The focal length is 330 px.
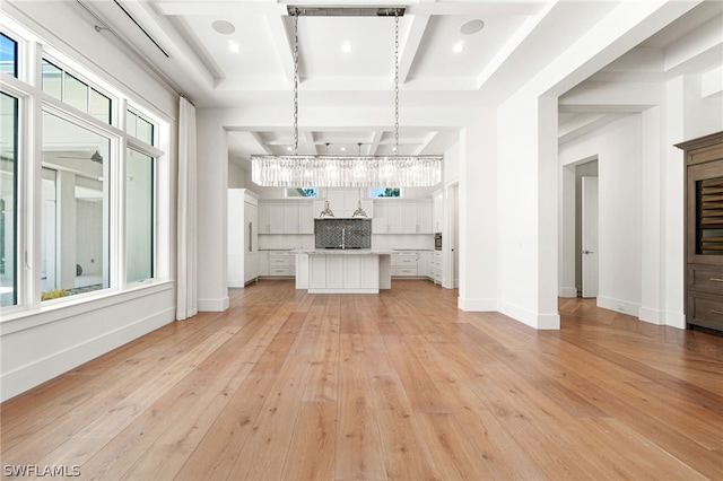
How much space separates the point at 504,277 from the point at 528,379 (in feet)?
8.56

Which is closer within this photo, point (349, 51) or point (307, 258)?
point (349, 51)

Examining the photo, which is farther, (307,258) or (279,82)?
(307,258)

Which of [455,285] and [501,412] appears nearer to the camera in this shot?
[501,412]

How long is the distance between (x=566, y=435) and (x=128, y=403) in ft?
8.59

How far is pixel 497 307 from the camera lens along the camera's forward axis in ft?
16.6

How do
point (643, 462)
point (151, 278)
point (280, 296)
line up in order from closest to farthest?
point (643, 462), point (151, 278), point (280, 296)

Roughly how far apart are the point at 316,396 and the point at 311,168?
3040 mm

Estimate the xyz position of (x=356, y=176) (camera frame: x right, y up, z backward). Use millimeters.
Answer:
(-68, 859, -4488)

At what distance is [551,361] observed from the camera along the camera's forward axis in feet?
9.53

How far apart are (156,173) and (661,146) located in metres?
6.64

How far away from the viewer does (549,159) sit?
4.09 metres

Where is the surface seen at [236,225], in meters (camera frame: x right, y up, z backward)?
(-3.07, 0.38, -8.21)

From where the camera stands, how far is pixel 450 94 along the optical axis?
4633mm

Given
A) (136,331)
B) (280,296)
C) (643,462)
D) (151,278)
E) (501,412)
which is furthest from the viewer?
(280,296)

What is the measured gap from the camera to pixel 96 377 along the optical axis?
8.45 ft

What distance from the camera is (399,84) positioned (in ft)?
14.5

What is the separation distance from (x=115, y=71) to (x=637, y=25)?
478 centimetres

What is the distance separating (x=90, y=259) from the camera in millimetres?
3312

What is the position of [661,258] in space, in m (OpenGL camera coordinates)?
(3.88, -0.23, -4.32)

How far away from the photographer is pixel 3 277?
2393 millimetres

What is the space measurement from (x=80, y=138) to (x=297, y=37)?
234cm

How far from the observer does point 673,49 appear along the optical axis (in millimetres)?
3803
